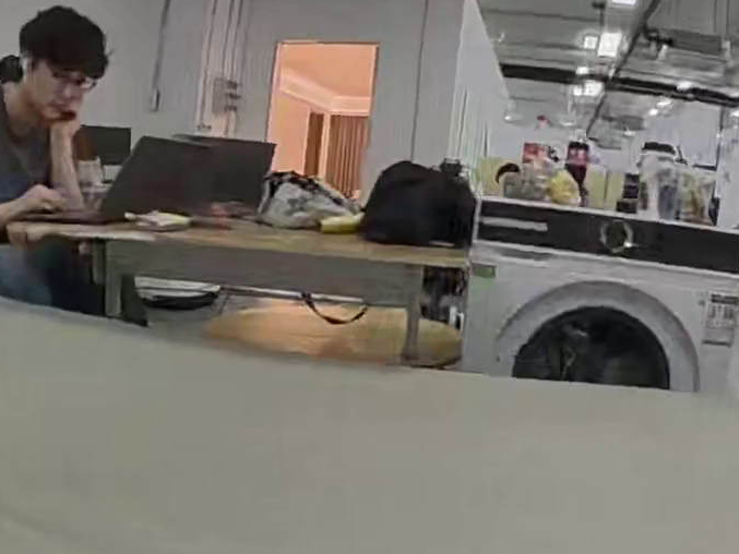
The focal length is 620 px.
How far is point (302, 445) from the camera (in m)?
0.62
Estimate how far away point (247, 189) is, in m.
1.58
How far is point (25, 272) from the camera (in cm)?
113.9
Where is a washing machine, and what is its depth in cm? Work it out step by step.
Pixel: (576, 294)
Edge pixels: (469, 283), (738, 312)
Size in the image = √((738 − 469)² + (312 − 283)²) = 271 px
Physical size ≈ 58.3 cm
Distance from the camera = focal length × physical size / size in the image = 620 × 58.3 / 271 = 133.4 cm
